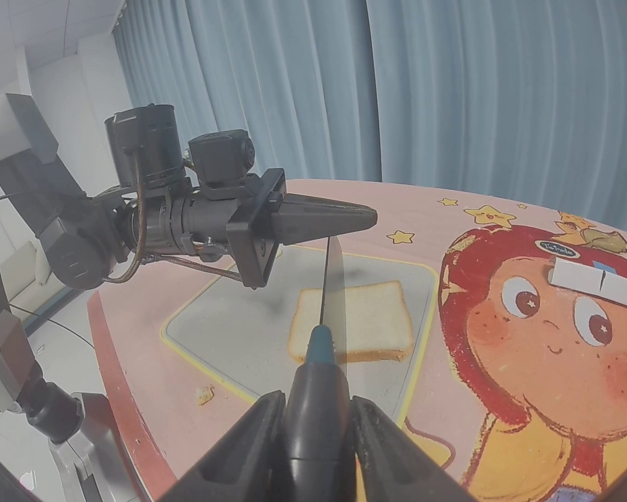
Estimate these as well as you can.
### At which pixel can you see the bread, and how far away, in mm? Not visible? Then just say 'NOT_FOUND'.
371,323, 181 millimetres

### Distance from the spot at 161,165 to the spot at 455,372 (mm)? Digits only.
262

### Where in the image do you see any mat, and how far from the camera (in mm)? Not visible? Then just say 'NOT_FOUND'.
246,337, 206 millimetres

